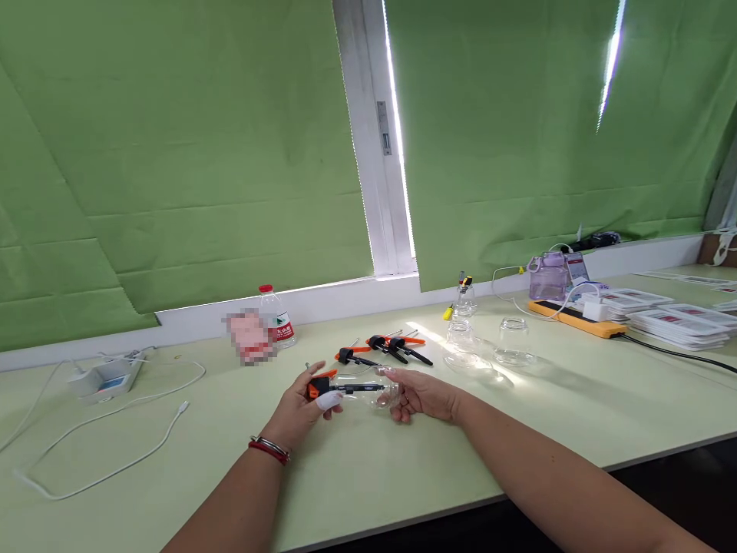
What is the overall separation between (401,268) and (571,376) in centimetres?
57.4

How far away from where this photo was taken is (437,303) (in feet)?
2.892

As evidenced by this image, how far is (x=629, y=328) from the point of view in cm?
55.4

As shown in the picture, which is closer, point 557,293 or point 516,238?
point 557,293

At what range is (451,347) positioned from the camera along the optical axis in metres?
0.579

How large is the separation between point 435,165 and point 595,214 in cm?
78.3

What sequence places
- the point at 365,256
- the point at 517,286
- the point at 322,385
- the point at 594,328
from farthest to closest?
the point at 517,286
the point at 365,256
the point at 594,328
the point at 322,385

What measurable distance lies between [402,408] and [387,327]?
0.347 m

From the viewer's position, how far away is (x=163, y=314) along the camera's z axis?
723 millimetres

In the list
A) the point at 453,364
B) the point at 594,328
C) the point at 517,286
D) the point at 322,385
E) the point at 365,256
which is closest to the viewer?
the point at 322,385

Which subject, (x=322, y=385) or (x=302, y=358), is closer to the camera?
(x=322, y=385)

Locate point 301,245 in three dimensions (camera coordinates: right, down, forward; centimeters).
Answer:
(-19.8, -12.3, 72.2)

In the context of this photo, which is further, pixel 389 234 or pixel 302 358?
pixel 389 234

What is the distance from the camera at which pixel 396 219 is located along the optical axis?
821mm

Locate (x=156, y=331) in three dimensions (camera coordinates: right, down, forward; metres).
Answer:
(-0.655, 0.224, 0.745)

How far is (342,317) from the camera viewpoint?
823 millimetres

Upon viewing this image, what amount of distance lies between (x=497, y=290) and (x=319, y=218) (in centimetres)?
70.6

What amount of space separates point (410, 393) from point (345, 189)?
25.84 inches

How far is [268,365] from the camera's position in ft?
1.926

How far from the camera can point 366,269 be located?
807mm

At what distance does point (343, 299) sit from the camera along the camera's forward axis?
2.657 feet

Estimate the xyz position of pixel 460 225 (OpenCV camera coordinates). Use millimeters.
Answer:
(296, -219, 799)

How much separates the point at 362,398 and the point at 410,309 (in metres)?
0.497
